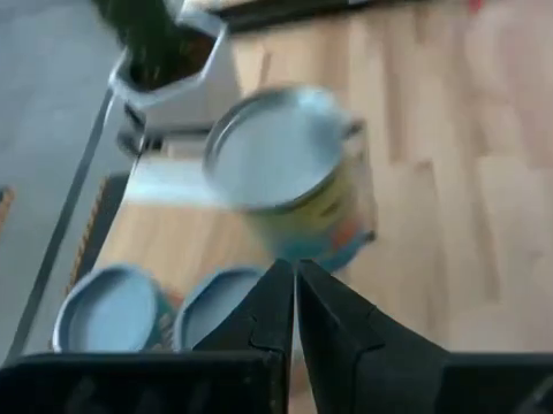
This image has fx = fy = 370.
Is the spot at pixel [21, 74] more in the foreground than the spot at pixel [540, 224]? -> no
Is the spot at pixel [29, 262] or is the spot at pixel [355, 270] the farther one from the camera? -> the spot at pixel [29, 262]
Which is nearer to the camera, would you say: the spot at pixel [167, 177] or the spot at pixel [197, 277]? -> the spot at pixel [197, 277]
Based on this photo, what's the distance between the spot at pixel [29, 262] and the spot at pixel [355, 270] in mm? -> ~1789 mm
How far does the spot at pixel [459, 168] sit from the spot at pixel [21, 74] in mm? -> ~3089 mm
